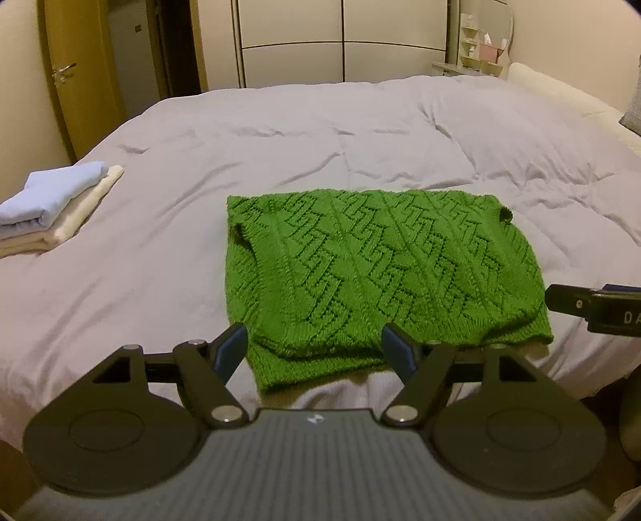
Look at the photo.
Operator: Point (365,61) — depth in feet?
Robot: 6.3
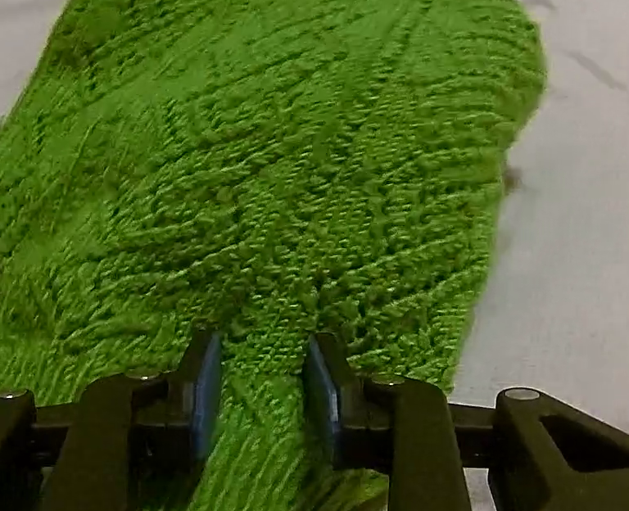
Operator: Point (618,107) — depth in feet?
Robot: 1.2
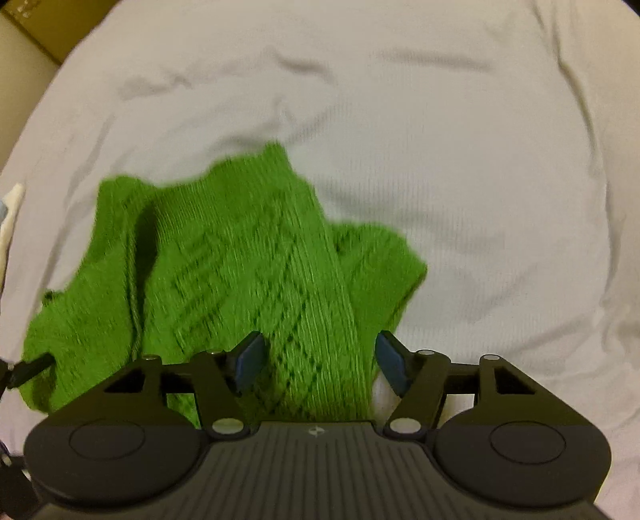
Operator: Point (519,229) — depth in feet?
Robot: 0.6
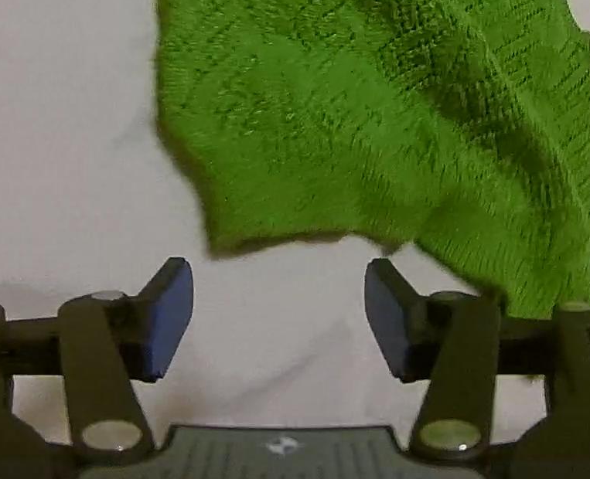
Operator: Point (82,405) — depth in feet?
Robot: 0.2
